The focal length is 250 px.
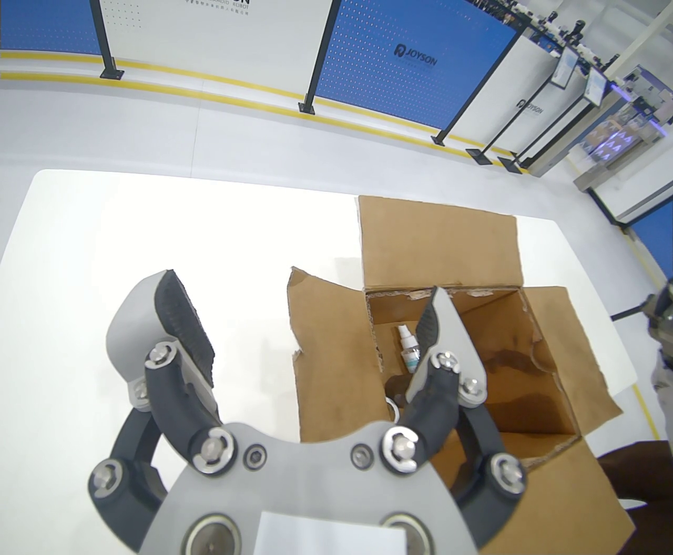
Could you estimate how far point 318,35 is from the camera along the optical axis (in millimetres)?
1727

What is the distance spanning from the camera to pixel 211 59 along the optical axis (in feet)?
5.819

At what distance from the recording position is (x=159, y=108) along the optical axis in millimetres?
1654

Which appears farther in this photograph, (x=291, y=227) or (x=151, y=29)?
(x=151, y=29)

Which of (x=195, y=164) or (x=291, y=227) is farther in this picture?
(x=195, y=164)

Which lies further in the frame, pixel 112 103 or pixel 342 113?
pixel 342 113

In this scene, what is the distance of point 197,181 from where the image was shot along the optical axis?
48.9cm

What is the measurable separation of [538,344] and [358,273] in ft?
1.049

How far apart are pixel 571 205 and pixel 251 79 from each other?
13.788 ft

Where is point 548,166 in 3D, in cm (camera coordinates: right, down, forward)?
(298.0, -147.1, 305.9)

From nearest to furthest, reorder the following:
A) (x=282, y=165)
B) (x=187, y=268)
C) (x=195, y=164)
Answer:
(x=187, y=268), (x=195, y=164), (x=282, y=165)

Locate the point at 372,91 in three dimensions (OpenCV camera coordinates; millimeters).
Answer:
(479, -1673, 2163)

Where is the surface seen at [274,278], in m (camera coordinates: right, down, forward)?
(-0.079, -0.003, 0.451)

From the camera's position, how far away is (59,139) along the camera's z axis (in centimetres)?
131.9

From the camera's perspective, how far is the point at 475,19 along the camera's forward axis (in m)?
1.705

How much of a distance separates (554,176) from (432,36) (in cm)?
318.1

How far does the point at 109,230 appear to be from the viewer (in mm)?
395

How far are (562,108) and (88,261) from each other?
4.119 meters

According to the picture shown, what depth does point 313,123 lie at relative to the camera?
210.3 cm

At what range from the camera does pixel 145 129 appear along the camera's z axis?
153.5cm

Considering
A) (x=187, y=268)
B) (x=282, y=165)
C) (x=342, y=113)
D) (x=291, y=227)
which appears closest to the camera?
(x=187, y=268)

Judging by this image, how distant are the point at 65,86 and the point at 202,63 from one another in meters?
0.950

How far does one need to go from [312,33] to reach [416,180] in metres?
1.374
